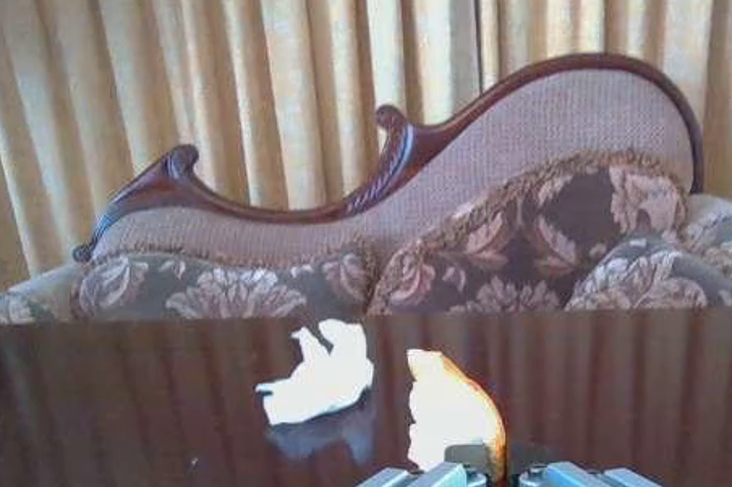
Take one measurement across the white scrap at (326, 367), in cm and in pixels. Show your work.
Real span ≈ 7.1 cm
Edges: (256, 391), (366, 354)
Span in the image = √((366 - 256)² + (391 - 354)²) = 116 px
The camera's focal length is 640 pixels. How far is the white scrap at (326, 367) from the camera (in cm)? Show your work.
Distance = focal length × real span / span in the image = 640 × 7.1 / 116 = 39.2 cm
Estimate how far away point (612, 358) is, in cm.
44.7
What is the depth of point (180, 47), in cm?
208.8
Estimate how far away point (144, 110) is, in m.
2.160
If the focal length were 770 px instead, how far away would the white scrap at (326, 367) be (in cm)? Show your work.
Distance = focal length × real span / span in the image = 770 × 7.1 / 116 = 47.1 cm
